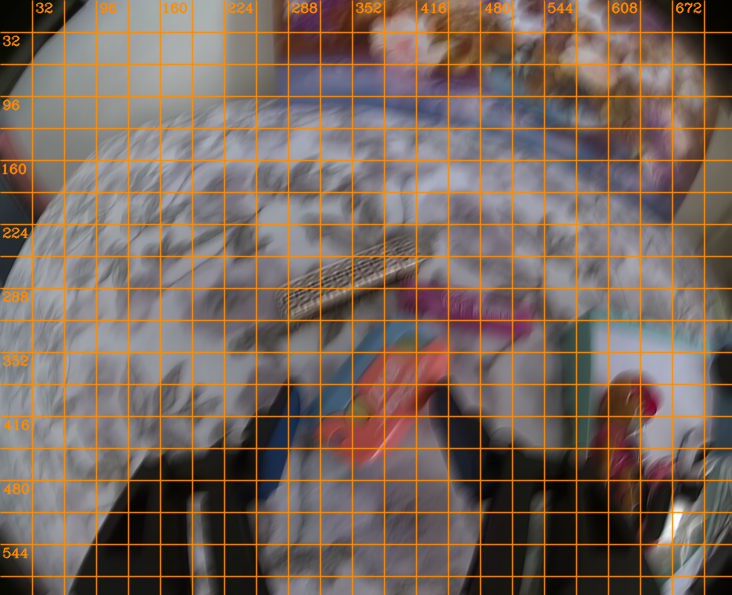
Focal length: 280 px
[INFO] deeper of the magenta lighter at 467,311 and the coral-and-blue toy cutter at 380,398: The magenta lighter.
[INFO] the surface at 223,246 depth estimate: 17.6 centimeters.
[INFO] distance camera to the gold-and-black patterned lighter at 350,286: 14.7 centimeters.
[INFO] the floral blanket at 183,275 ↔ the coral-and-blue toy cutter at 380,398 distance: 15.5 centimeters.
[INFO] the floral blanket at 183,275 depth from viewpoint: 16.6 centimeters.
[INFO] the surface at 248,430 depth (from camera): 8.1 centimeters.
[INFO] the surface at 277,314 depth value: 15.5 centimeters.
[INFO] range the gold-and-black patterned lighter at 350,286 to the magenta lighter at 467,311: 6.5 centimeters.
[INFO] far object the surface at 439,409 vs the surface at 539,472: The surface at 439,409.
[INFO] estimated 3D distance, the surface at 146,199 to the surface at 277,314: 21.7 centimeters.
